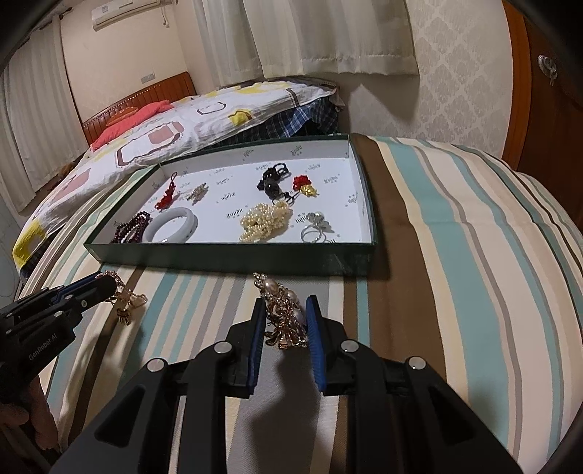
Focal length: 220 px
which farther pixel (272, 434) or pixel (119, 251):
pixel (119, 251)
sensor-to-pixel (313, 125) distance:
77.4cm
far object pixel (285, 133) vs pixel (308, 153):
pixel (285, 133)
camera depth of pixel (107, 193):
43.4cm
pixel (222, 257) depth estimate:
16.3cm
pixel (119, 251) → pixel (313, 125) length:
81.5cm
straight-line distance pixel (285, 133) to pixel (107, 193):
65.5cm
